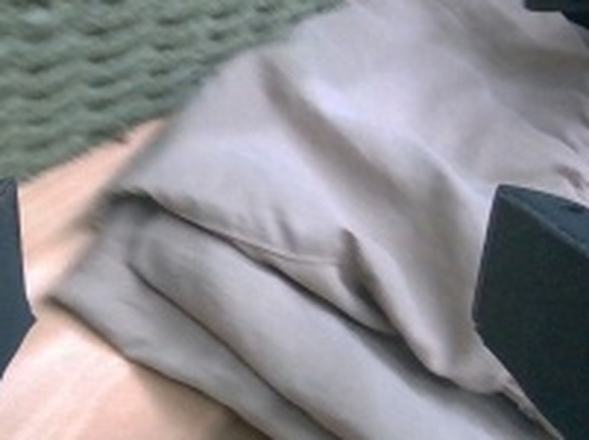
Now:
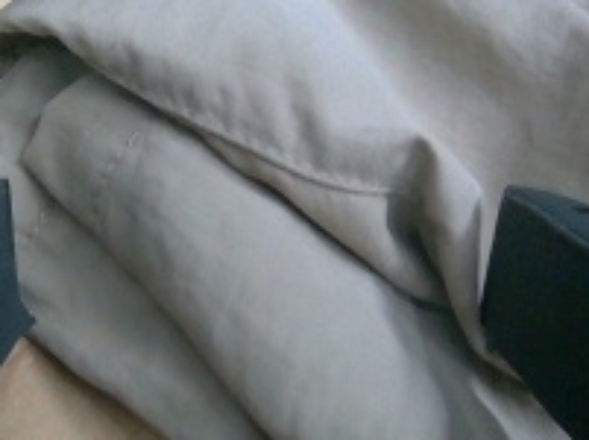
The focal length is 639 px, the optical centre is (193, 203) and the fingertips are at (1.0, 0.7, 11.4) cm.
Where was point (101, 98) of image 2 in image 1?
[174, 226]
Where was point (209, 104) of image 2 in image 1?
[232, 224]
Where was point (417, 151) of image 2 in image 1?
[346, 237]
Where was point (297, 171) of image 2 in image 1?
[283, 255]
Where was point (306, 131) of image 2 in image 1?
[285, 234]
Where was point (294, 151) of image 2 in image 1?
[280, 244]
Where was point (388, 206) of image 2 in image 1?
[338, 270]
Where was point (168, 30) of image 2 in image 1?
[208, 186]
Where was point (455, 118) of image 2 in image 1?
[375, 223]
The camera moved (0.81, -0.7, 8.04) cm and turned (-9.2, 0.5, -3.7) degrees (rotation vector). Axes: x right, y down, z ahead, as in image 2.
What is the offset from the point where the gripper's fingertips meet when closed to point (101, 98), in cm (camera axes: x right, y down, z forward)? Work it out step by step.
In image 1: (174, 226)
Lens distortion: small
With the camera's turn undone = (174, 226) rotated by (9.2, -0.5, 3.7) degrees = (170, 122)
Shift in x = 170 - 101 = 69 px
Pixels from centre = 170 - 193 = -23 px
Depth = (focal length · move right - pixels from centre · move ahead) / shift = (639 · 0.81 - (-23) · 8.04) / 69 = (517.59 - (-184.92)) / 69 = 702.51 / 69 = 10.2 cm
Right of the camera = (x - centre x) · depth / focal length = (101 - 193) · 10.2 / 639 = -1.5 cm
Down from the camera = (y - centre y) · depth / focal length = (98 - 203) · 10.2 / 639 = -1.7 cm
Offset = (right, down, depth) - fingertips = (-1.5, -1.7, 10.2) - (1.0, 0.7, 11.4) = (-2.5, -2.4, -1.2) cm
Between the fingers? no
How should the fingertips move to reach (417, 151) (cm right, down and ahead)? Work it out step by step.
In image 1: (346, 237)
Lens distortion: small
With the camera's turn undone = (346, 237) rotated by (9.2, -0.5, 3.7) degrees = (341, 144)
Shift in x = 341 - 417 = -76 px
Pixels from centre = 341 - 193 = 148 px
Depth = (focal length · move right - pixels from centre · move ahead) / shift = (639 · 0.81 - 148 · 8.04) / (-76) = (517.59 - 1189.92) / (-76) = -672.33 / (-76) = 8.8 cm
Right of the camera = (x - centre x) · depth / focal length = (417 - 193) · 8.8 / 639 = 3.1 cm
Down from the camera = (y - centre y) · depth / focal length = (151 - 203) · 8.8 / 639 = -0.7 cm
Offset = (right, down, depth) - fingertips = (3.1, -0.7, 8.8) - (1.0, 0.7, 11.4) = (2.1, -1.4, -2.6) cm
Between the fingers? no
